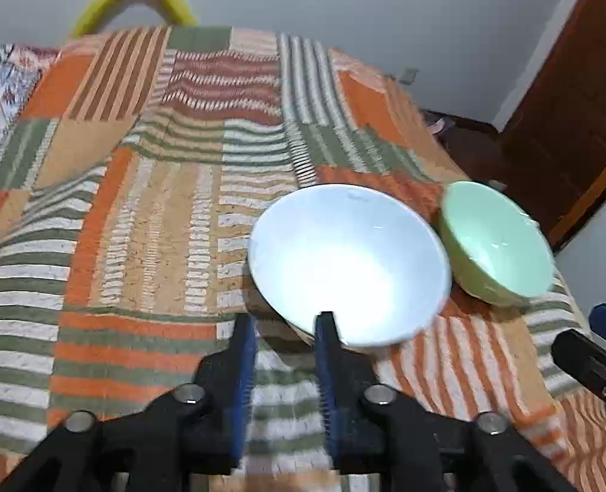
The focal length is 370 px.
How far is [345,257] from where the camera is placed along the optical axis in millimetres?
308

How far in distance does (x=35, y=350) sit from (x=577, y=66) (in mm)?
2348

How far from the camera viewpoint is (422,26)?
1427mm

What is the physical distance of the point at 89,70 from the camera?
46.8 centimetres

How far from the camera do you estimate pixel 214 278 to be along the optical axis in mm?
277

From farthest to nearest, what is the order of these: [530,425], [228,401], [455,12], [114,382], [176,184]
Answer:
[455,12] > [176,184] > [530,425] > [114,382] > [228,401]

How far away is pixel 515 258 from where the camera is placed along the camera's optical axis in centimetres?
35.4

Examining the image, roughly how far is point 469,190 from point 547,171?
1875 mm

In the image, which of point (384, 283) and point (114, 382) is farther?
point (384, 283)

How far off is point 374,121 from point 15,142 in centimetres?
52.9

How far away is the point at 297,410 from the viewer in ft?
0.751

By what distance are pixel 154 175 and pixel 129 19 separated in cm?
111.7

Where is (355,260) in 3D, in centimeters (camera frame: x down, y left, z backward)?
(1.2, -4.4, -30.9)

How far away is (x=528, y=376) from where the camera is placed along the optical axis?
28.2 cm

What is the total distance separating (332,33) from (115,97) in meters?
1.205

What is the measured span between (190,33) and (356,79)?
0.312 m

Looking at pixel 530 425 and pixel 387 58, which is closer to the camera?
pixel 530 425

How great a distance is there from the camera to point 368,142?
46.6 centimetres

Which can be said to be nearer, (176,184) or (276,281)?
(276,281)

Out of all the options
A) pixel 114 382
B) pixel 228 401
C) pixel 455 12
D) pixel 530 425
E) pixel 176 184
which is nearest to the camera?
pixel 228 401

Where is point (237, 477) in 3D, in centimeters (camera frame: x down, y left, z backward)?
(14.5, 3.9, -19.3)

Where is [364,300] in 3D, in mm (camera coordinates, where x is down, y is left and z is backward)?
(43, -48, -286)

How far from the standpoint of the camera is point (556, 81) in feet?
5.191
